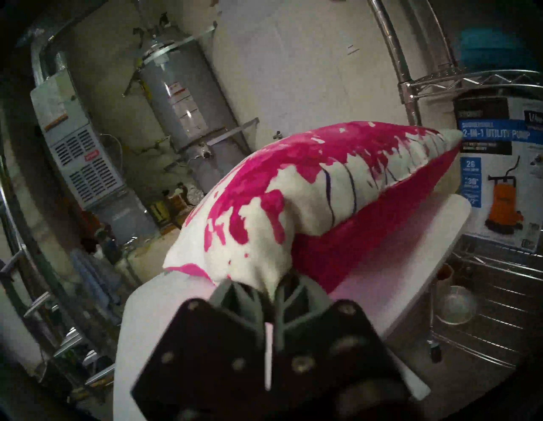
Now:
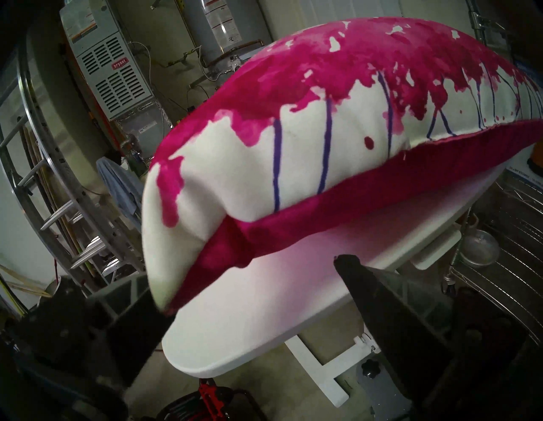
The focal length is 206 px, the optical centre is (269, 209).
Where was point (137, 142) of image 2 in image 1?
[111, 230]
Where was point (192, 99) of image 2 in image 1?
[166, 182]
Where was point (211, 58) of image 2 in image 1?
[181, 145]
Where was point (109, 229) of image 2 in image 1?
[85, 321]
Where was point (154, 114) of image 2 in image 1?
[127, 202]
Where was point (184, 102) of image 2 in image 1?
[158, 186]
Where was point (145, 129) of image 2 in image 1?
[119, 216]
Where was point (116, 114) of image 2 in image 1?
[89, 204]
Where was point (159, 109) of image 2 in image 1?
[132, 196]
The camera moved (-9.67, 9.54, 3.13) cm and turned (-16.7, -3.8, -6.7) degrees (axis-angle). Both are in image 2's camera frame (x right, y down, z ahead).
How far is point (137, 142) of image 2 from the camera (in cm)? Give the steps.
Same point in image 1: (111, 230)
Lens distortion: too large to triangulate
Depth by eye ≈ 147.1 cm
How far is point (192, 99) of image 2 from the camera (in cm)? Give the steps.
Same point in image 1: (166, 182)
Lens distortion: too large to triangulate
Depth by eye ≈ 190.4 cm
